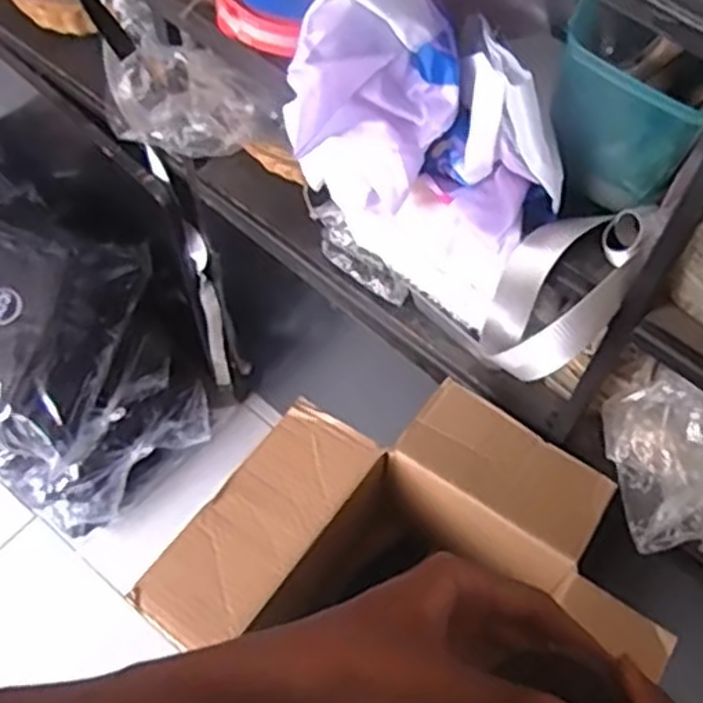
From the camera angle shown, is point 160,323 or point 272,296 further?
point 272,296

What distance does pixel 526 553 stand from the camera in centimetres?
83.6

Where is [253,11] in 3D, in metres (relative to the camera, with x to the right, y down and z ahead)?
(-0.090, -0.313, 0.790)

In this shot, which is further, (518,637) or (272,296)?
(272,296)

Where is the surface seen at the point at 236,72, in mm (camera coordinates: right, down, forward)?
(-119, -292, 897)

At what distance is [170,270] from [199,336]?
0.138 metres

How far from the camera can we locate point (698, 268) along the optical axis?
63.5cm

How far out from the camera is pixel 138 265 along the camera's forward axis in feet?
4.047

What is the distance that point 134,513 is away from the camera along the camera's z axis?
1504 mm

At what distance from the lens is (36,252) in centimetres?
116.4

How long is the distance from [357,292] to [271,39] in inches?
12.00

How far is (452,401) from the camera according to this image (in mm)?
895

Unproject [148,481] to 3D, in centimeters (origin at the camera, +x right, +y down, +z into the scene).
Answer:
(-34.9, 22.4, 147.9)

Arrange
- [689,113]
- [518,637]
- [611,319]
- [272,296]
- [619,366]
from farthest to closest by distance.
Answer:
1. [272,296]
2. [619,366]
3. [611,319]
4. [689,113]
5. [518,637]

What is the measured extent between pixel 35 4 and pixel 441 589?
1011 mm

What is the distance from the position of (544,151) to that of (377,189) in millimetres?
152

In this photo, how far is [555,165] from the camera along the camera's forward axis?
2.159ft

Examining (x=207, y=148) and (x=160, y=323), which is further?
(x=160, y=323)

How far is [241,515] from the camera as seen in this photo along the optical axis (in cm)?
83.4

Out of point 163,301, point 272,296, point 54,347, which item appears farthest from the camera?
point 272,296

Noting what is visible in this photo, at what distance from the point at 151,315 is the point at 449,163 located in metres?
0.701

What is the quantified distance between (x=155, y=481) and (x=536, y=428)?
821mm

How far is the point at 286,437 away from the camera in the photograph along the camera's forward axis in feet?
2.827
